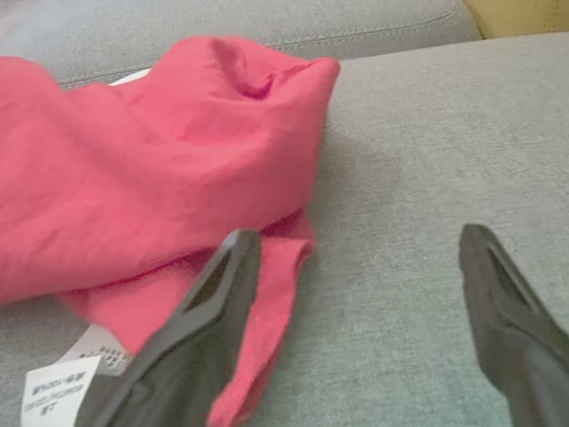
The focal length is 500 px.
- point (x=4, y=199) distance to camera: 185 millimeters
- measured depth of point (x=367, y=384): 150 millimeters
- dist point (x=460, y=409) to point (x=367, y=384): 28 millimeters
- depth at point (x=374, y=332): 163 millimeters
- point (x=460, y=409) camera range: 140 millimeters
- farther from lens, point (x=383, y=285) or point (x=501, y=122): point (x=501, y=122)
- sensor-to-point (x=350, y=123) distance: 267 millimeters
